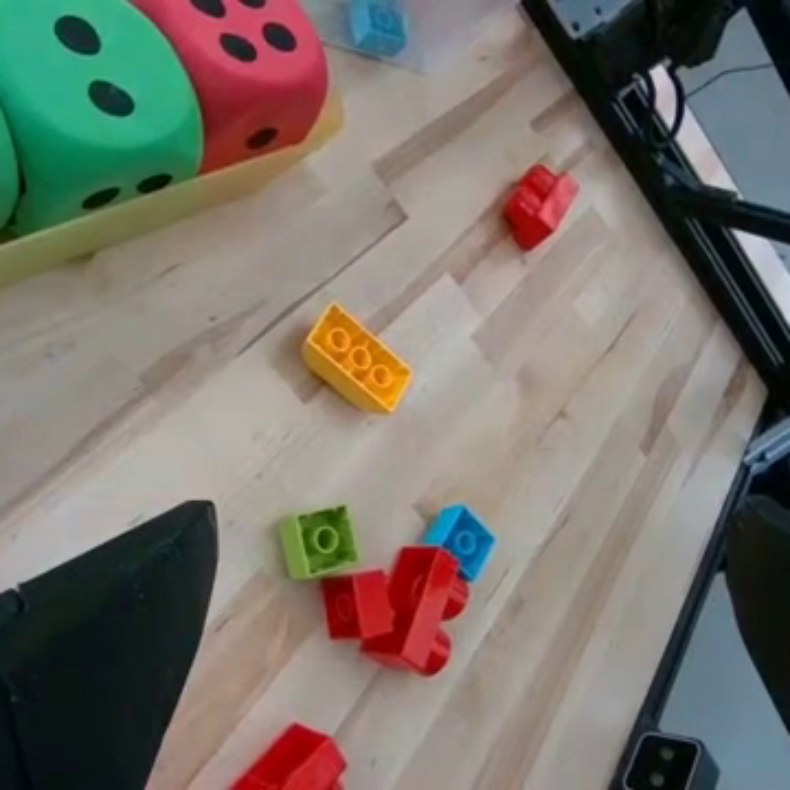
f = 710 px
Quick one: lateral offset from the jaws to the yellow block at (350, 360) (cm)?
left 4.0
How much lateral travel brings the tool tip in line with the red block at (356, 593) (cm)?
left 3.4
Is the blue block at (457, 534) at a distance of less than 13 cm from the tips of the gripper fingers? (Y/N)
N
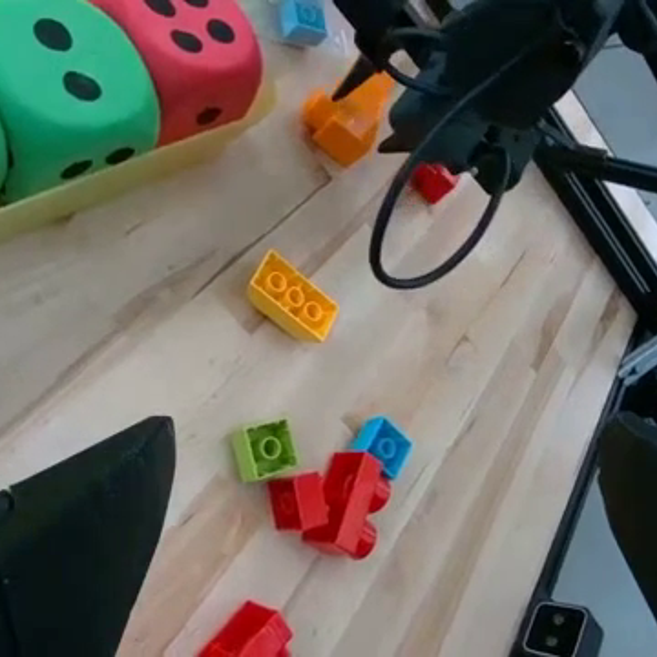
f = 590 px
Quick one: lateral offset from the jaws to the red block at (192, 37) (cm)?
left 8.5
How much lateral travel brings the tool tip in line with the green block at (52, 52) (cm)?
left 14.0
Is the blue block at (384, 440) at a distance of less than 10 cm from the tips of the gripper fingers? (Y/N)
N
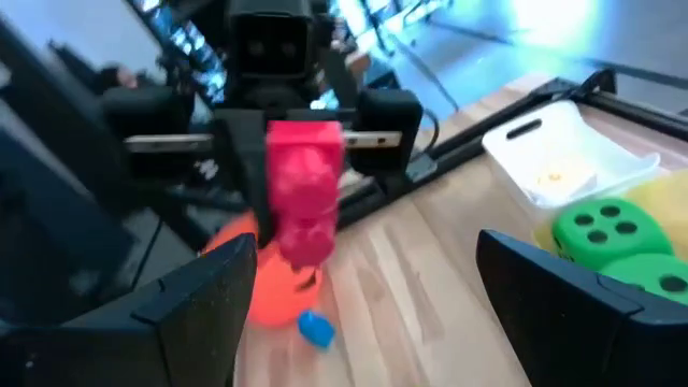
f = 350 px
Quick one: lateral offset from the jaws to the red block at (304, 143) (cm)?
left 2.7
How much lateral travel brings the tool tip in line with the lime green block at (653, 272) (cm)?
right 25.2
